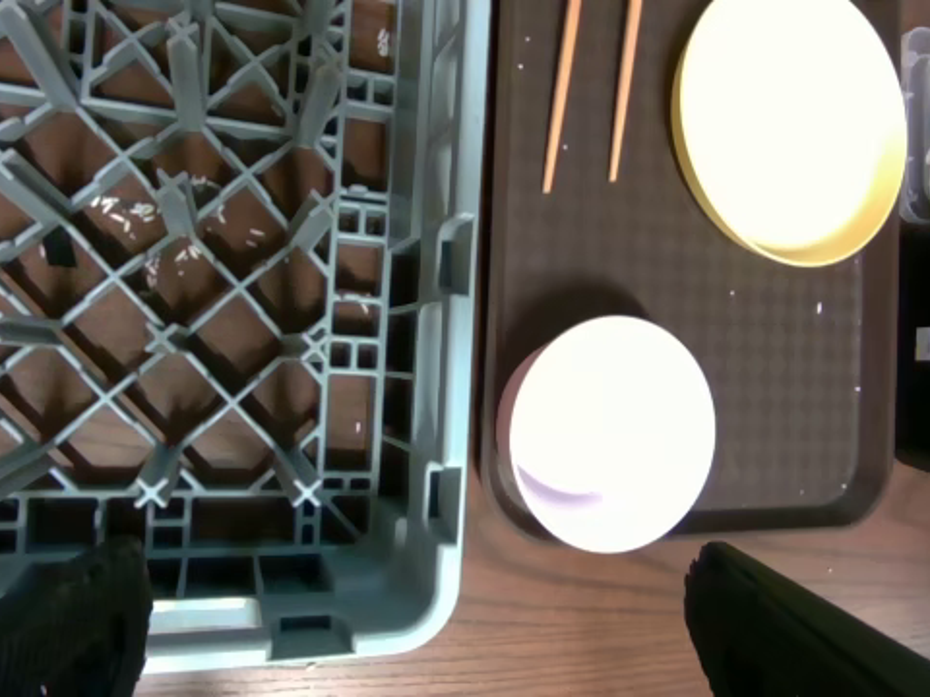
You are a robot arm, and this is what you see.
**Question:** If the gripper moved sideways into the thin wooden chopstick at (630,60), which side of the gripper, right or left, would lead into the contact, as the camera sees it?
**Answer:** right

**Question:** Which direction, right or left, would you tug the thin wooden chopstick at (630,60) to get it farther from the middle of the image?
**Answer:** right

